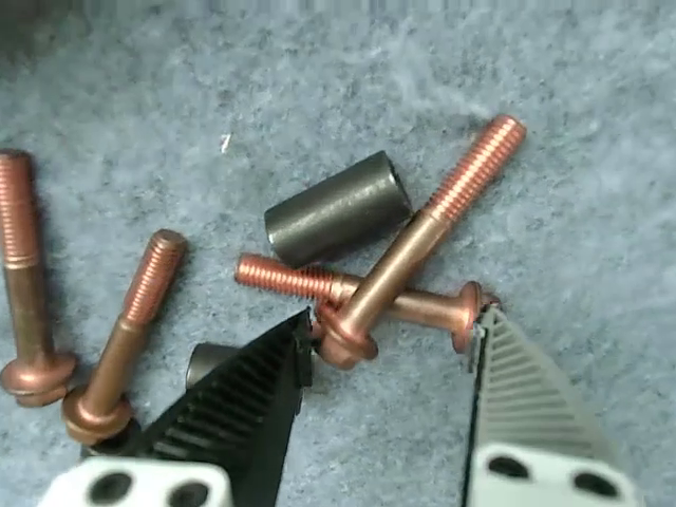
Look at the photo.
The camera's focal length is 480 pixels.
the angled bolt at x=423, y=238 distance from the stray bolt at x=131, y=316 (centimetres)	8.5
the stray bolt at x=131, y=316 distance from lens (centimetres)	13.6
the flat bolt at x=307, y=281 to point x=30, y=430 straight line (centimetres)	12.1
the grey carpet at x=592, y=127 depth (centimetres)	11.7
